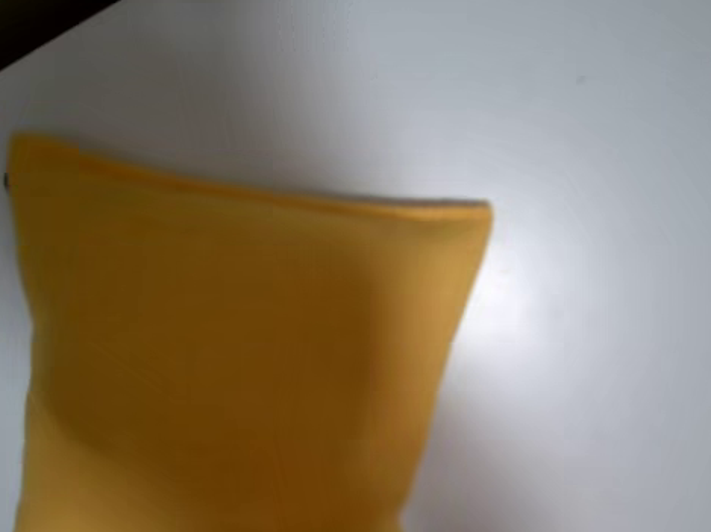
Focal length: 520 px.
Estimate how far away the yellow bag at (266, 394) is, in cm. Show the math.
Physical size ≈ 11.9 cm
Edges: (30, 358), (430, 420)
Size in the image = √((430 - 30)² + (420 - 358)²) = 405 px
Depth = focal length × physical size / size in the image = 520 × 11.9 / 405 = 15.3 cm
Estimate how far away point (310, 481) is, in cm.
16.0
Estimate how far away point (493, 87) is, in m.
0.128
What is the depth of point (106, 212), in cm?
13.8
